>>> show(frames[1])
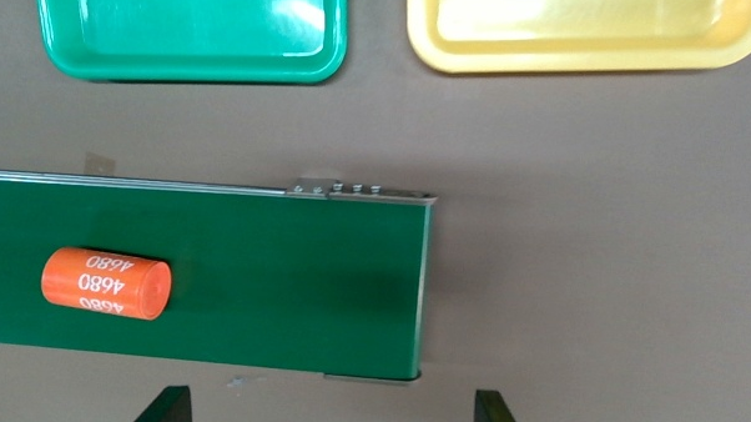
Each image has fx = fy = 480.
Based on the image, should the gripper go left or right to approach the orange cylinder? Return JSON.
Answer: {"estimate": "left"}
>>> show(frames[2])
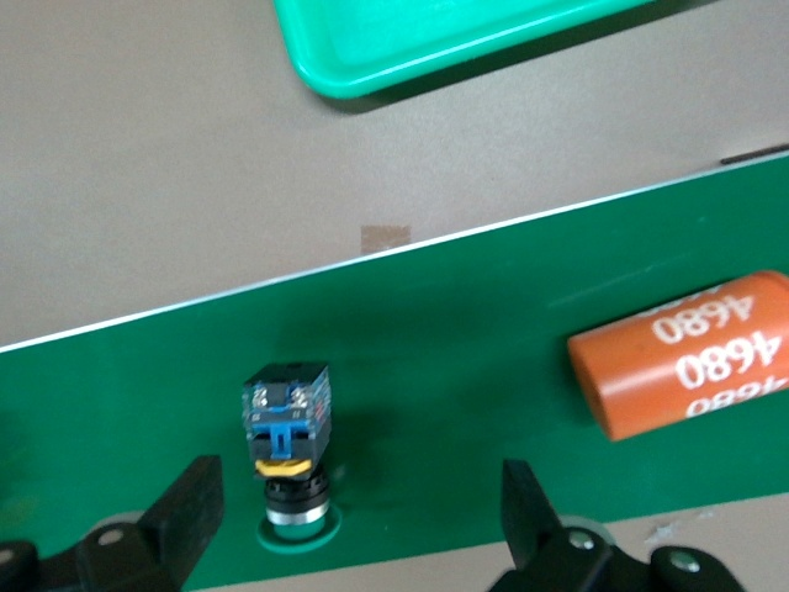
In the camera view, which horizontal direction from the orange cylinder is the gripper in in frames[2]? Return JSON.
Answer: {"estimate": "left"}
